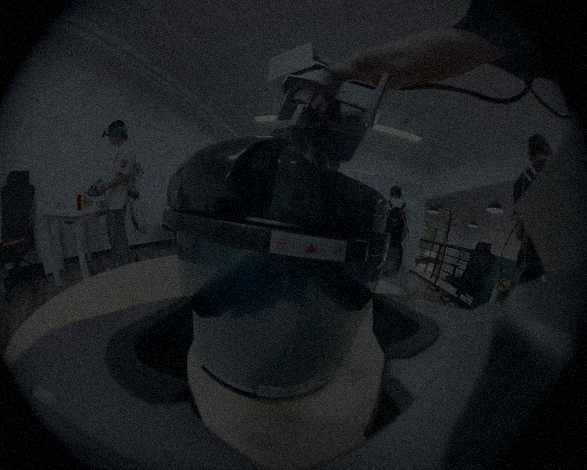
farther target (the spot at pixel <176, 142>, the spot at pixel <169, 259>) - the spot at pixel <176, 142>
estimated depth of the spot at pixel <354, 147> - 0.2 meters
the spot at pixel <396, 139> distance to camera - 2.9 meters
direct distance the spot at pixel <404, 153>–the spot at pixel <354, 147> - 4.7 meters
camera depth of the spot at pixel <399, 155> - 3.0 meters
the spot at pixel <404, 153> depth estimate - 2.9 meters
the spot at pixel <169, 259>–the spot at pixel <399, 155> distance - 4.9 meters
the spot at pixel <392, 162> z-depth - 3.1 meters
